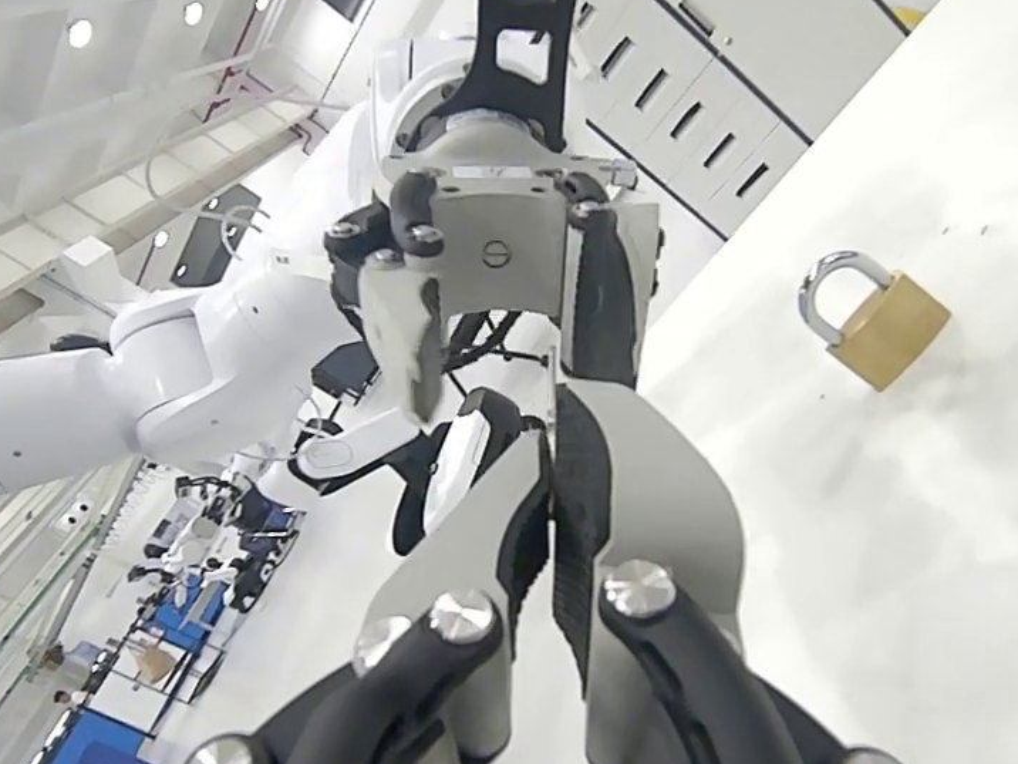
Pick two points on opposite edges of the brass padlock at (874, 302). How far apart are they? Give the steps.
True size: about 4.4 cm
Endpoints: (831, 355), (900, 272)
Size in pixels = sqrt((900 - 831)^2 + (355 - 272)^2) = 108 px
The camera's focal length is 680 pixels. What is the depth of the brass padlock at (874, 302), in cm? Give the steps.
Distance from the camera = focal length * true size / size in pixels = 680 * 4.4 / 108 = 27.7 cm
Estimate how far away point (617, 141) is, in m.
2.00
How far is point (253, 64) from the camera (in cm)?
570.5
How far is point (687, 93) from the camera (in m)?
1.92
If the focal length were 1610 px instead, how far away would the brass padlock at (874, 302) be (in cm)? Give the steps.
Distance from the camera = focal length * true size / size in pixels = 1610 * 4.4 / 108 = 65.6 cm
